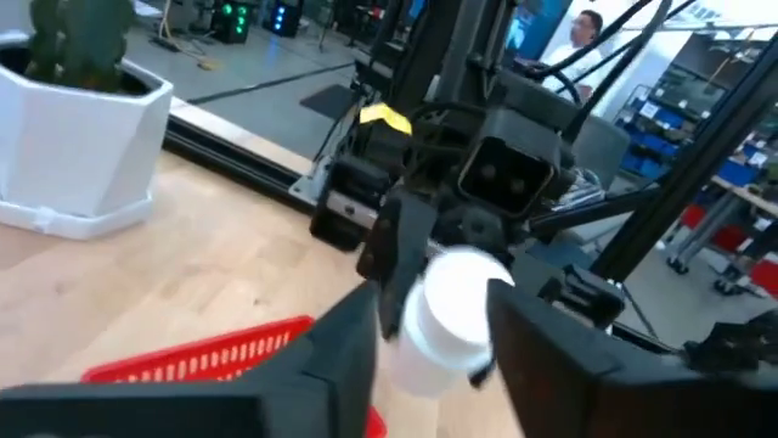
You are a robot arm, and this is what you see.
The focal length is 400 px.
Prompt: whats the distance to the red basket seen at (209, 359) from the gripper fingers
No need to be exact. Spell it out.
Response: Twenty-two centimetres

